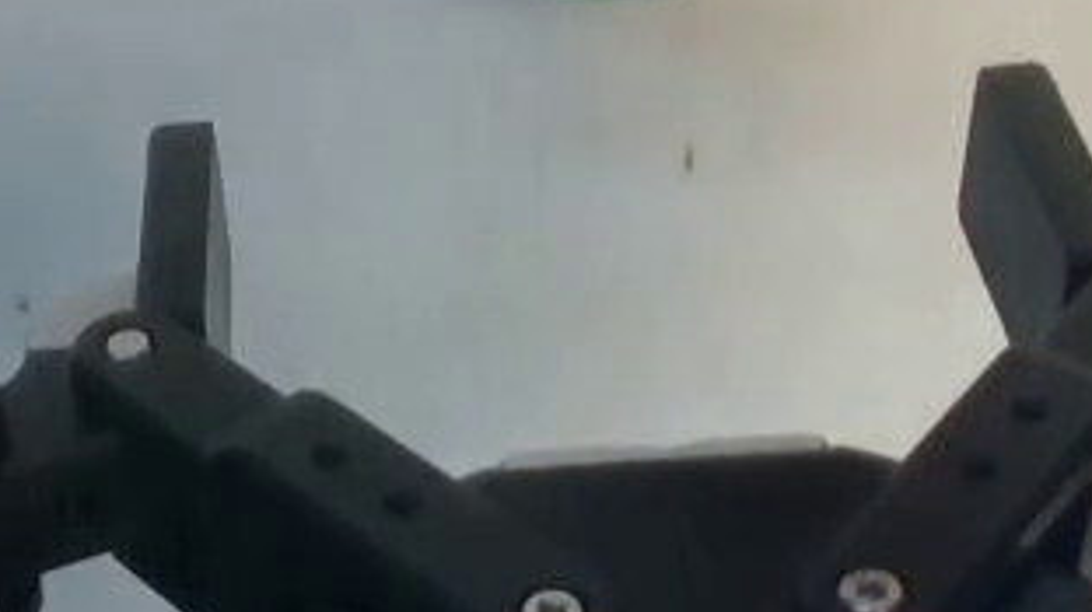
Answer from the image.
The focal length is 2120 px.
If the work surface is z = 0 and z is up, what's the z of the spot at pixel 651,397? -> The spot at pixel 651,397 is 0.0 centimetres above the work surface.
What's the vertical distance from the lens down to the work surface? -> The camera is 29.1 centimetres above the work surface.
